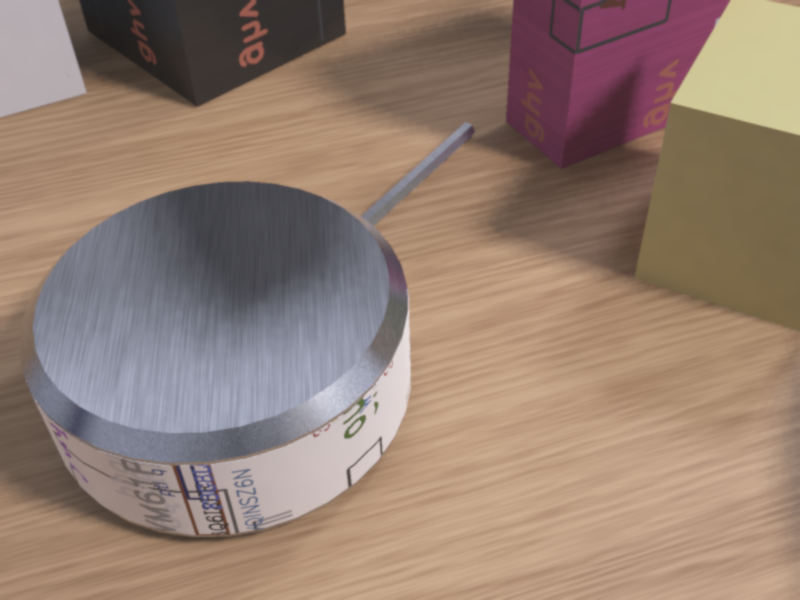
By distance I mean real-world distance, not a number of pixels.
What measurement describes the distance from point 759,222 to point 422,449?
0.097 metres

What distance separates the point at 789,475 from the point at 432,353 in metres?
0.087

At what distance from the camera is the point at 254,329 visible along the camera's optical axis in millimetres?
198

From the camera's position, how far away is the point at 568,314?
0.808ft

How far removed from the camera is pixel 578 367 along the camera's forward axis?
23.4 centimetres

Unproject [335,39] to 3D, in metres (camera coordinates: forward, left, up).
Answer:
(0.348, 0.024, 0.096)

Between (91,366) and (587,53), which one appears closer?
(91,366)

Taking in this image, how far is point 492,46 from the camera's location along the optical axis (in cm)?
34.1

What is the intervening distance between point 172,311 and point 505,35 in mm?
196

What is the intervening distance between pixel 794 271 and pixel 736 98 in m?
0.045

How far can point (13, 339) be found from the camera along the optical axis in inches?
9.66

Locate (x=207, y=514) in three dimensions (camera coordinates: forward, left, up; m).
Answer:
(0.192, 0.039, -0.044)

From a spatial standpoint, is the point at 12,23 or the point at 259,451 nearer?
the point at 259,451

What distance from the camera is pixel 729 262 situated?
0.776 ft

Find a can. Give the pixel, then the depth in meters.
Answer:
[221,356], 0.192 meters

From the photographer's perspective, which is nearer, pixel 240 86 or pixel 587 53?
pixel 587 53

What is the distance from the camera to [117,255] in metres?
0.215

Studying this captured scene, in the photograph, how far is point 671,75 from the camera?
0.287 metres
